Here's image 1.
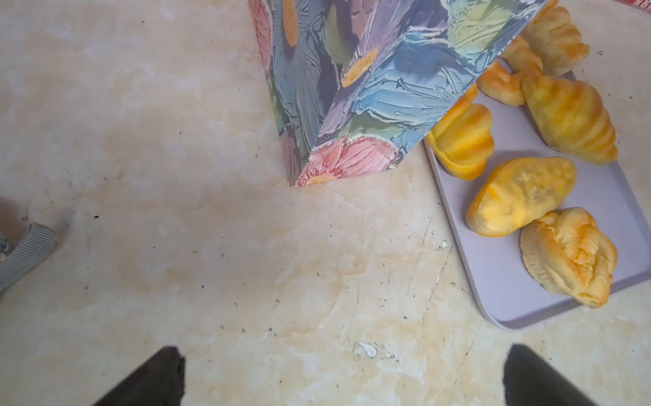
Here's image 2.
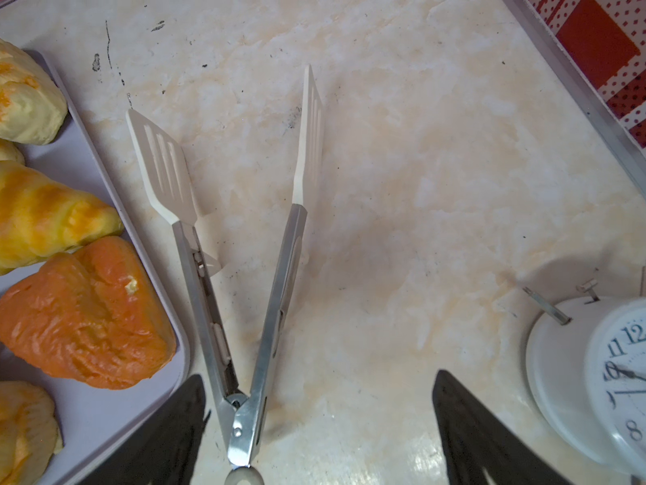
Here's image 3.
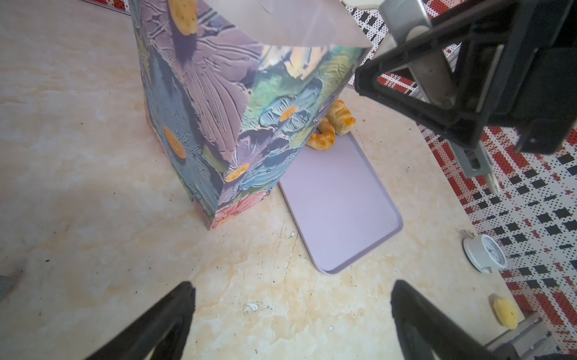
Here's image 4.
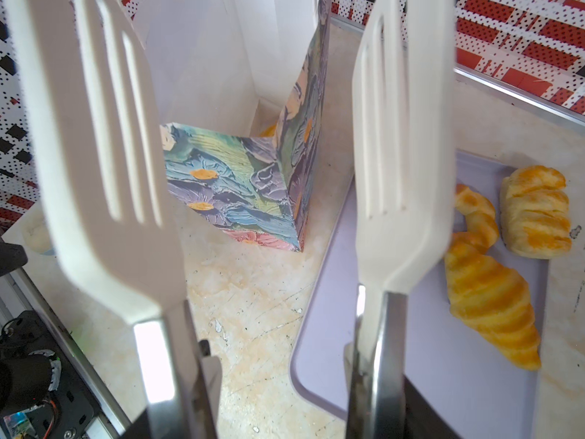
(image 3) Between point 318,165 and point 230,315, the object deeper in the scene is point 318,165.
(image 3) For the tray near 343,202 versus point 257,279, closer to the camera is point 257,279.
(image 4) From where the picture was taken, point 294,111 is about 13.8 cm away.
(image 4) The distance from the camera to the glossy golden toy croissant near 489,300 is 27.8 cm.
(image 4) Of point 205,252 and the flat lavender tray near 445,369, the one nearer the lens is the flat lavender tray near 445,369.
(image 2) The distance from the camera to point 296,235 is 17.5 cm.
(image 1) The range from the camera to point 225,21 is 33.6 cm.
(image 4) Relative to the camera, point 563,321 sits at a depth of 31.9 cm.
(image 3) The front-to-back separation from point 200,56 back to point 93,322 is 9.0 cm.
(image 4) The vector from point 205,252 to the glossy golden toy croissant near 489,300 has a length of 36.7 cm.
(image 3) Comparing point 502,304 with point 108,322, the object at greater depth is point 502,304.
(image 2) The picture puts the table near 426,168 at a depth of 20.9 cm.
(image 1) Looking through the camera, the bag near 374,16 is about 13.2 cm away.
